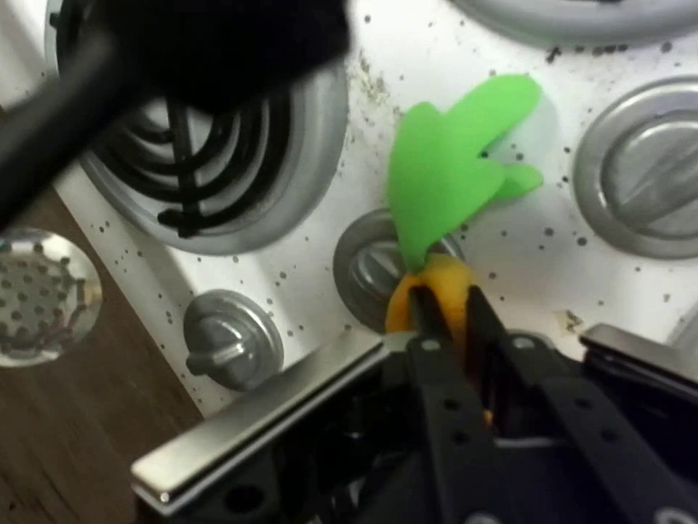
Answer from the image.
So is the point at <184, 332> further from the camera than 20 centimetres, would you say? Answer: Yes
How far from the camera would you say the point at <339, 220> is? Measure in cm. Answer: Approximately 20.7 centimetres.
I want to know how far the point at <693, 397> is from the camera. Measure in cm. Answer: About 10.2 centimetres from the camera.
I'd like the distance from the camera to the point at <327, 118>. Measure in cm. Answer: That's 18.6 centimetres.
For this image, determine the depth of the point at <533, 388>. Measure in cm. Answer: Around 10.4 centimetres.
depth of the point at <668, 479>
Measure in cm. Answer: Approximately 7.4 centimetres.
